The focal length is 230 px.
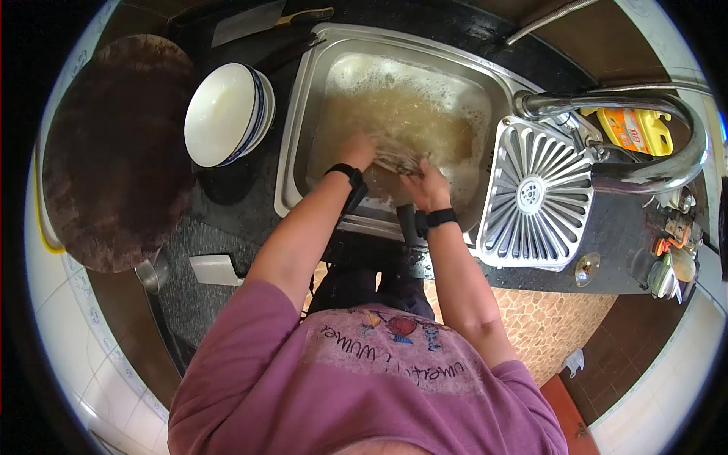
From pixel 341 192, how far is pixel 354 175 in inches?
1.59

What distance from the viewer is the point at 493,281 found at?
1.690ft

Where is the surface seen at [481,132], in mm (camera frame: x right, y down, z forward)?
(239, -235, 490)

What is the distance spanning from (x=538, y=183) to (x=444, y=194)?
30.7cm

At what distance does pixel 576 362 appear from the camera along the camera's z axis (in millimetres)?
1508

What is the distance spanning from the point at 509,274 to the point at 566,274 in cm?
22.5

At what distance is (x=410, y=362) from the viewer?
0.207m

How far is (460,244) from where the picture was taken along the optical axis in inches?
14.13

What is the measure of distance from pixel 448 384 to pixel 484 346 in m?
0.104

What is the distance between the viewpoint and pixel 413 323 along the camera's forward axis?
28.5cm

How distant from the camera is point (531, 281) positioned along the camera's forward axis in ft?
1.699

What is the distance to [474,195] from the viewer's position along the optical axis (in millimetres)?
526

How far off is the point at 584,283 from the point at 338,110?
82.8 cm

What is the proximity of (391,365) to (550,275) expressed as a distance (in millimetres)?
568

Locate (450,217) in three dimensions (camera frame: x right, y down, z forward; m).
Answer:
(0.113, -0.021, 0.379)

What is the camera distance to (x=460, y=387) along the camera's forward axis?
0.175 metres

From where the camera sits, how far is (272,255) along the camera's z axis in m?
0.257

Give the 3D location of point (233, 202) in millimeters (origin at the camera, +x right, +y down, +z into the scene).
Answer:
(-331, -62, 444)
